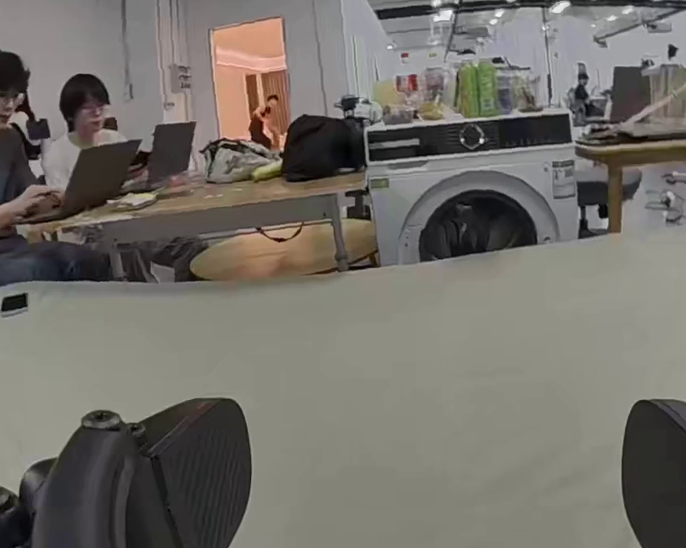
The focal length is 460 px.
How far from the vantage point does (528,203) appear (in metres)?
1.180

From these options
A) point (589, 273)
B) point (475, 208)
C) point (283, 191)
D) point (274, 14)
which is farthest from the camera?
point (274, 14)

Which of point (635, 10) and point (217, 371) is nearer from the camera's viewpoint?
point (217, 371)

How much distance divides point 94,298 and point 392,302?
709mm

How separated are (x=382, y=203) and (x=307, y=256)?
39.0cm

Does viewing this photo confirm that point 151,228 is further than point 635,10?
No

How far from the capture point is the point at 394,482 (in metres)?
0.387

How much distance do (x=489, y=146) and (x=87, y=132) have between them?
149.1cm

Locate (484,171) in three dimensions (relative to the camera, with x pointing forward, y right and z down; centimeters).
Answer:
(116.1, 37.6, -27.1)

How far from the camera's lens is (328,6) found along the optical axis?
545.2cm

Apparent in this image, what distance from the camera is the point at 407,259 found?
1309 mm

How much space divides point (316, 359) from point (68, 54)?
5.821 meters

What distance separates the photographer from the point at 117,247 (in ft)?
4.759

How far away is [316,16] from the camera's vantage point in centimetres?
549.6

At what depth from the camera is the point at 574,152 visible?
1105 mm

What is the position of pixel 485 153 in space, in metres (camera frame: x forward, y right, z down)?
(1.143, 0.377, -0.319)

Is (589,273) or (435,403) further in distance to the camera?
(589,273)

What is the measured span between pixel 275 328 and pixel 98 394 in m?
0.300

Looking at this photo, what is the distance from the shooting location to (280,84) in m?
6.174

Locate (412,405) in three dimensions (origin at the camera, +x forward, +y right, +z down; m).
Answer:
(0.495, 0.073, 0.147)

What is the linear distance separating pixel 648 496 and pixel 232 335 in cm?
69.8

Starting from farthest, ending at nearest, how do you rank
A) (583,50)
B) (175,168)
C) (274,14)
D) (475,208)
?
(583,50) > (274,14) > (175,168) > (475,208)

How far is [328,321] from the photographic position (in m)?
0.748
